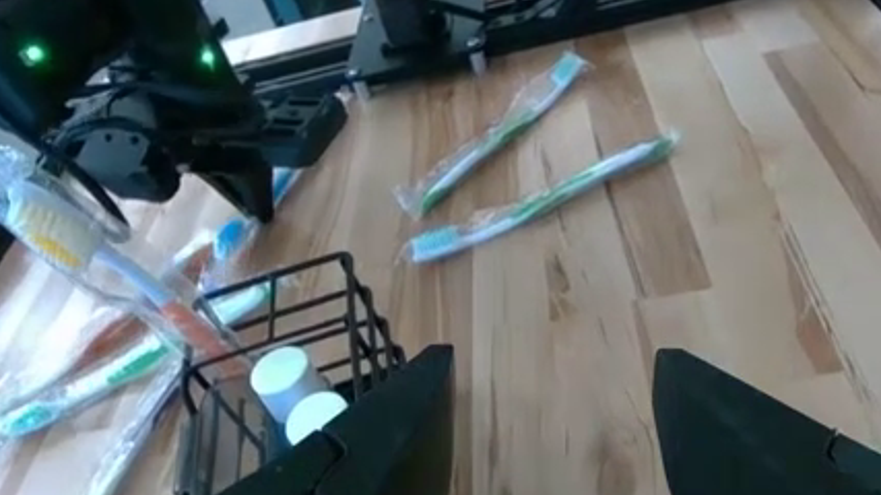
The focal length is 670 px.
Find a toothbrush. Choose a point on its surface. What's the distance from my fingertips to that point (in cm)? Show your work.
Where the fingertips would meet: at (555, 389), depth ≈ 11.0 cm
Toothbrush: at (450, 238), depth ≈ 42.3 cm
Forward = object depth - fingertip depth = 42.3 - 11.0 = 31.3 cm
Right of the fingertips ≈ -3.7 cm
Down from the fingertips ≈ -4.1 cm
Distance = sqrt(forward^2 + right^2 + down^2) = sqrt(31.3^2 + (-3.7)^2 + (-4.1)^2) = 31.8 cm
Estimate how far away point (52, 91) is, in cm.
31.5
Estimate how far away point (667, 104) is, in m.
0.479
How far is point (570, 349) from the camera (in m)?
0.351
